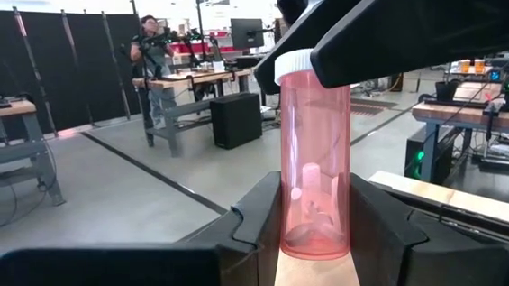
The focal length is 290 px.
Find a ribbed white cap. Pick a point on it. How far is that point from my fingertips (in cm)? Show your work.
Where the fingertips would meet: at (317, 187), depth ≈ 11.0 cm
Ribbed white cap: at (293, 62), depth ≈ 9.5 cm
Ahead = object depth − fingertip depth = 9.5 − 11.0 = -1.5 cm
Right of the fingertips ≈ -0.9 cm
Down from the fingertips ≈ -4.3 cm
Total distance = √(ahead² + right² + down²) = √((-1.5)² + (-0.9)² + (-4.3)²) = 4.6 cm
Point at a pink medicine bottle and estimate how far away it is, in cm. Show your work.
Pixel: (315, 106)
Edge pixels: (281, 155), (349, 153)
Span in the image = √((349 − 281)² + (155 − 153)²) = 68 px
Real span ≈ 2.2 cm
Distance = focal length × real span / span in the image = 290 × 2.2 / 68 = 9.4 cm
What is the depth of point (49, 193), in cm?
237.9
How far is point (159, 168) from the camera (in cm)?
303.5
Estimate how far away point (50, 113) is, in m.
4.108
